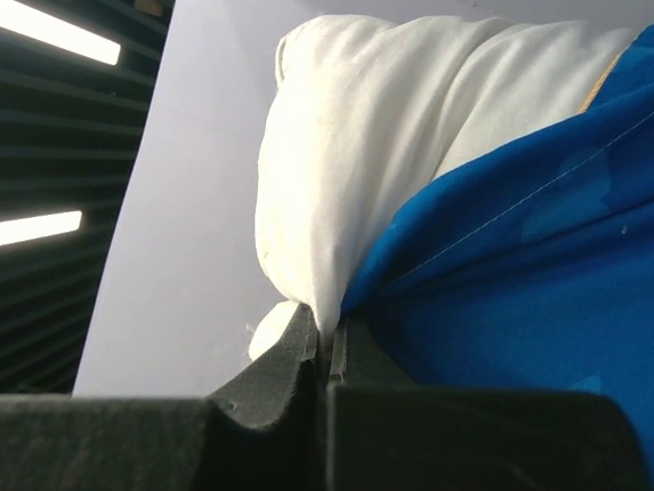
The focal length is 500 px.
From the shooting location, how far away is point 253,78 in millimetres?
778

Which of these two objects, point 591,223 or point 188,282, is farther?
point 188,282

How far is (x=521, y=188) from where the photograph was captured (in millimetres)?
154

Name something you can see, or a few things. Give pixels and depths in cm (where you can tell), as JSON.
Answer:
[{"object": "blue case", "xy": [648, 294], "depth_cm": 15.3}, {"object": "pillow", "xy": [385, 123]}]

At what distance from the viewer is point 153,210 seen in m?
0.826

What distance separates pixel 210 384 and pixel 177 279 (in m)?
0.182

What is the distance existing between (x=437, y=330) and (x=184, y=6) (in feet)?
2.596

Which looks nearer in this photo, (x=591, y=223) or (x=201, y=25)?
(x=591, y=223)

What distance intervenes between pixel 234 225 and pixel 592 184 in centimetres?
69.0

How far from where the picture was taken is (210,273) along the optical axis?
0.817 metres

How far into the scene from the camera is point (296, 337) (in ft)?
0.362

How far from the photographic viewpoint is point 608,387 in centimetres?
15.0

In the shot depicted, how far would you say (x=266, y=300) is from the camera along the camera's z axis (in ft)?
2.631

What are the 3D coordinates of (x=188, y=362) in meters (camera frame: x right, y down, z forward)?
(-0.229, 0.195, 0.834)

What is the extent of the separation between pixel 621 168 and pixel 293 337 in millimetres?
119

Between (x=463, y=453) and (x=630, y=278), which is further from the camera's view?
(x=630, y=278)

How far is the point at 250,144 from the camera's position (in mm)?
787

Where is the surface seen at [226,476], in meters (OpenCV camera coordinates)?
(-0.008, 0.019, 0.040)
